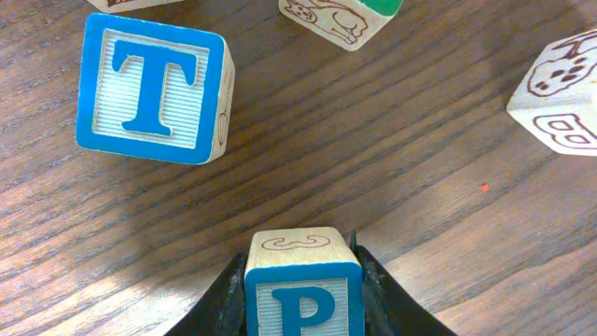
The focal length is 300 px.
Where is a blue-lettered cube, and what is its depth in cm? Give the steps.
Pixel: (156, 85)
Edges: (146, 158), (164, 26)
Span in the image = sqrt((164 - 146)**2 + (158 - 26)**2) = 133 px
True span ~ 2.9 cm
Distance from the camera = focal length * true span / span in the image = 300 * 2.9 / 133 = 6.5 cm
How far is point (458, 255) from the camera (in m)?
0.113
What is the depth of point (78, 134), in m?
0.066
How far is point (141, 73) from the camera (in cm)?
6.6
